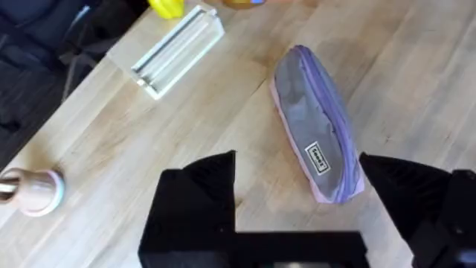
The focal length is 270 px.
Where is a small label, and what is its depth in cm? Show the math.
Location: (318, 158)
Endpoints: (310, 144), (324, 172)
Size in the image = √((324 - 310)² + (172 - 144)²) = 31 px
Actual size ≈ 4.1 cm
Distance = focal length × actual size / size in the image = 270 × 4.1 / 31 = 35.7 cm
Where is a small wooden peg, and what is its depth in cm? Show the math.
Location: (33, 189)
Endpoints: (31, 216), (32, 170)
Size in the image = √((32 - 31)² + (216 - 170)²) = 46 px
Actual size ≈ 7.3 cm
Distance = focal length × actual size / size in the image = 270 × 7.3 / 46 = 42.8 cm
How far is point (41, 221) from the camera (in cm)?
45.3
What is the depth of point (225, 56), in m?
0.478
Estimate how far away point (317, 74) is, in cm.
35.3
